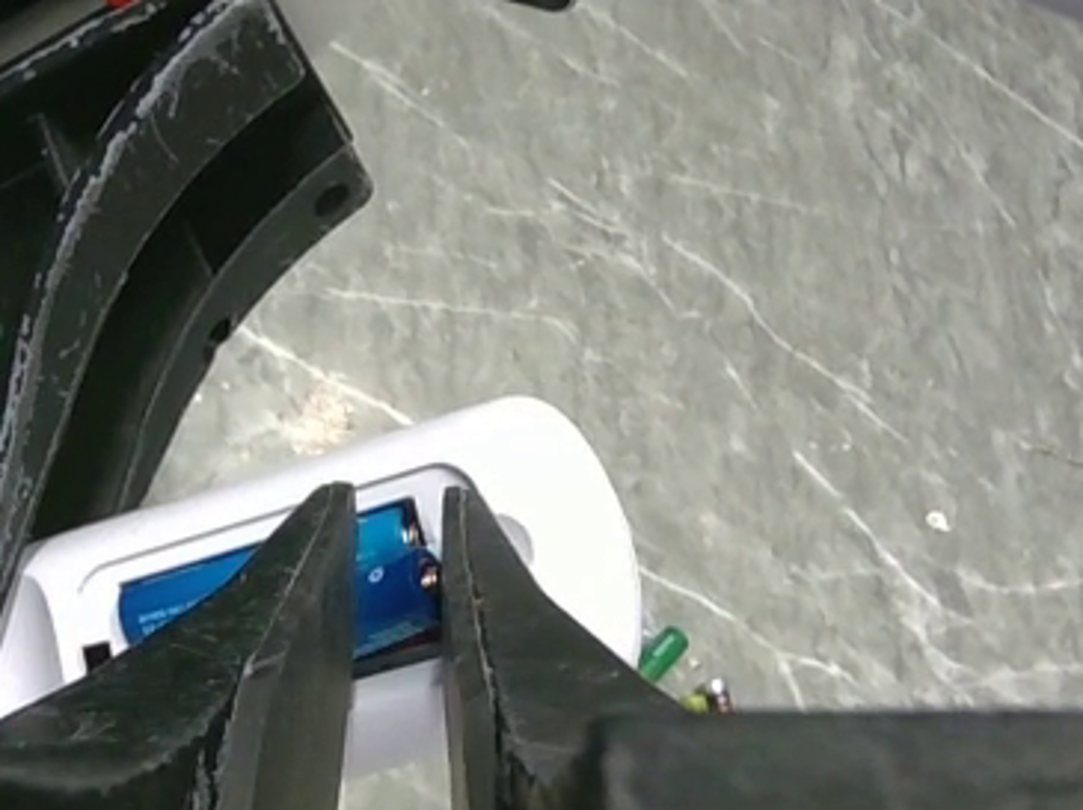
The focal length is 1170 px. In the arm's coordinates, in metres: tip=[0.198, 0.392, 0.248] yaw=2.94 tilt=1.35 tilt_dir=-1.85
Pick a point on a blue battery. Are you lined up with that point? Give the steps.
Blue battery: pixel (399, 606)
Going straight down, the gripper lands at: (383, 535)
Error right in the image ≈ 0.003 m
Error up in the image ≈ -0.010 m
Image right, in the arm's axes = (cos(yaw), sin(yaw)) = (cos(2.94), sin(2.94)) = (-0.980, 0.200)
Image up, in the arm's axes = (-sin(yaw), cos(yaw)) = (-0.200, -0.980)
Move = error right × image right + error up × image up = 0.003 × (-0.980, 0.200) + (-0.010) × (-0.200, -0.980) = (-0.001, 0.010) m
New position = tip + move = (0.198, 0.392) + (-0.001, 0.010) = (0.197, 0.402) m
Length of the move = √((-0.001)² + 0.010²) = 0.010 m
Lined up (within 0.02 m)? 0.010 < 0.02, so yes
